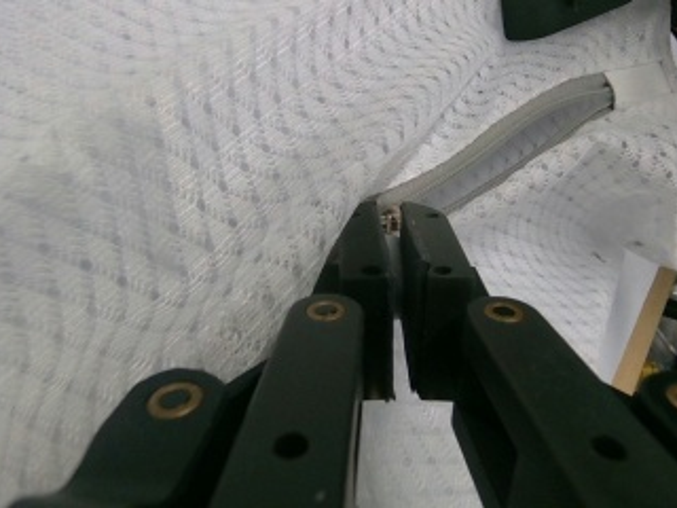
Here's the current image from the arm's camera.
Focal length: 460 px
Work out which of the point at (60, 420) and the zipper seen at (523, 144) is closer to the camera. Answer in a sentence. The closer one is the point at (60, 420).
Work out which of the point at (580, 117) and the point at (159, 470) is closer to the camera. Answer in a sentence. The closer one is the point at (159, 470).
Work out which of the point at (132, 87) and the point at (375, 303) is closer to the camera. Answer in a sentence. The closer one is the point at (375, 303).
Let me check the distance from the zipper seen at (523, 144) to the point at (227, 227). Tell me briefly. Around 101 mm.
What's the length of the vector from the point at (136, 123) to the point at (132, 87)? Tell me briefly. approx 10 mm
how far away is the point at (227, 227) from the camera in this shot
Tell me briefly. 110 mm.
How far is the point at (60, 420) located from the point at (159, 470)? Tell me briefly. About 50 mm, straight-line.
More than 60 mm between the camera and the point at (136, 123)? yes
